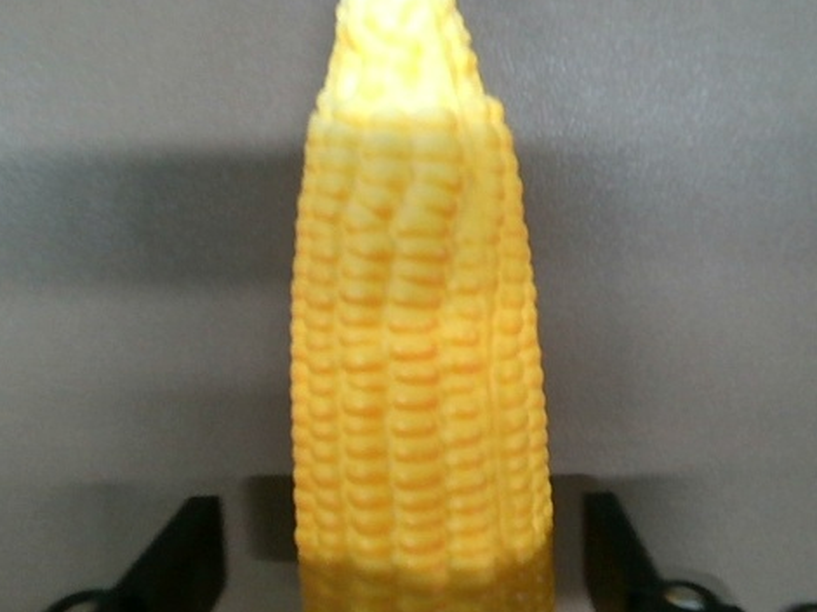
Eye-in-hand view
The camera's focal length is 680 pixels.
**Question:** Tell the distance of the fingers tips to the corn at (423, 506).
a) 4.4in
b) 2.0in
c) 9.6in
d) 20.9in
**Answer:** b

